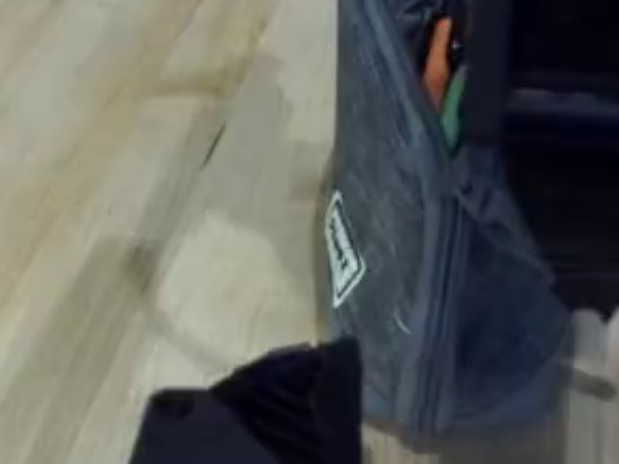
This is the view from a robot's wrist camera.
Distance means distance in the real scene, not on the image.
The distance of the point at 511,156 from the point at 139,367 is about 21.9 centimeters.
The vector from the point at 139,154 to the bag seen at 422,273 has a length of 20.1 centimeters.
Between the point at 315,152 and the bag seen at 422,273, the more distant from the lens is the point at 315,152.
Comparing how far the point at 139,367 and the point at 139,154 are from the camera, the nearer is the point at 139,367.
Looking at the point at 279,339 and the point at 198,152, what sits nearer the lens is the point at 279,339.
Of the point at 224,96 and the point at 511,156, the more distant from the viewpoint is the point at 224,96.
